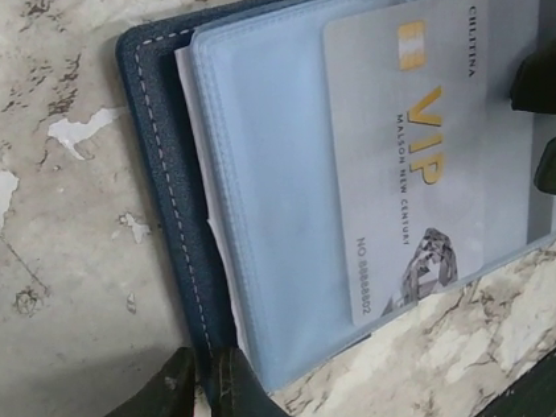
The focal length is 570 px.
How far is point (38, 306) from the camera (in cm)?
13.0
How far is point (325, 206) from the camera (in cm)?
15.0
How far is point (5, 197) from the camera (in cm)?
11.9
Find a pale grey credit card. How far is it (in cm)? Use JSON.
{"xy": [403, 50], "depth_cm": 14.7}
